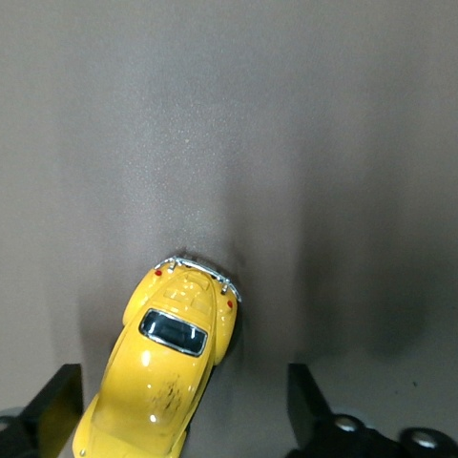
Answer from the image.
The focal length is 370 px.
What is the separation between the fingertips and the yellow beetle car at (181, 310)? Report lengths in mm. Right now, the yellow beetle car at (181, 310) is 41 mm from the gripper tips.
